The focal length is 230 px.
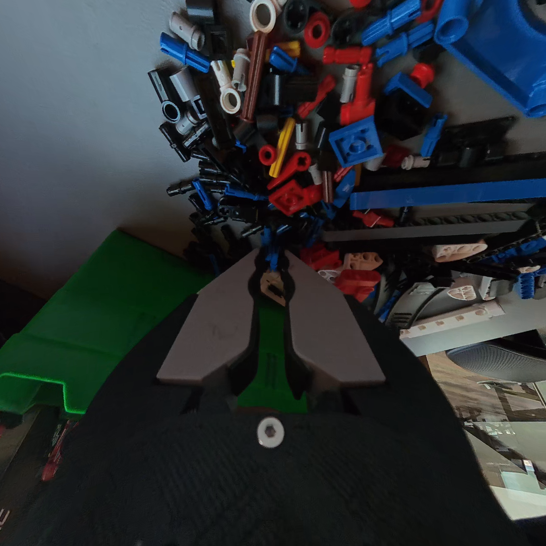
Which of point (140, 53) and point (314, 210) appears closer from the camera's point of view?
point (140, 53)

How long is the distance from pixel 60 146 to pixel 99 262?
59 millimetres

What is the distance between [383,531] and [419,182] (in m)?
0.118

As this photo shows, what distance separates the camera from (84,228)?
0.156m

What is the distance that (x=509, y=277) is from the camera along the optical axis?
146 mm

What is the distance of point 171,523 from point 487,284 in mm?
211

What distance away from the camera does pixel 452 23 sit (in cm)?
6.4

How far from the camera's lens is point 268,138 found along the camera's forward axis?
9.9 centimetres

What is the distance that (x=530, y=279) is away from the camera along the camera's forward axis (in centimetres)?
15.1

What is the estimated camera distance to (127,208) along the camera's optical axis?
5.48 inches

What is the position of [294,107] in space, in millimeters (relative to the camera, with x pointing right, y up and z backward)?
(8, 65, -90)

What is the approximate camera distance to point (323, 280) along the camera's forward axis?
10.4cm

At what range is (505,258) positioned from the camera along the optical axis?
0.141 metres

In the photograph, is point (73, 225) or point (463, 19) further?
point (73, 225)

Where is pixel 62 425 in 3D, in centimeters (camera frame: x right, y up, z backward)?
(-21.8, -15.8, -23.7)

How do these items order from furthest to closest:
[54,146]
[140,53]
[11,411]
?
[11,411]
[54,146]
[140,53]

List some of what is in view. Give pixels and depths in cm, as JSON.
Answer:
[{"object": "green bin", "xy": [103, 295], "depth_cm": 12.5}]

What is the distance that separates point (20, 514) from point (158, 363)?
294mm
